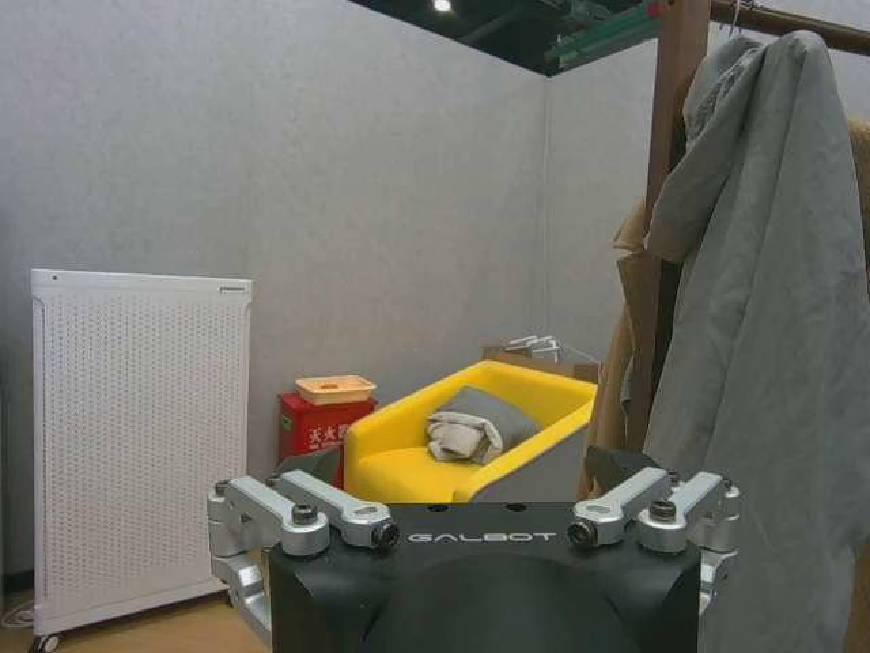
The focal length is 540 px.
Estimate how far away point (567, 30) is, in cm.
473.1
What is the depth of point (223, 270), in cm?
200.3
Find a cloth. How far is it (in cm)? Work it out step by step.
Pixel: (476, 427)
Edges: (431, 453), (510, 404)
Apparent size = √((510 - 431)² + (453 - 404)²) = 93 px
True size ≈ 35.9 cm
Depth = focal length × true size / apparent size = 540 × 35.9 / 93 = 208.5 cm
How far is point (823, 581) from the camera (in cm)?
33.9
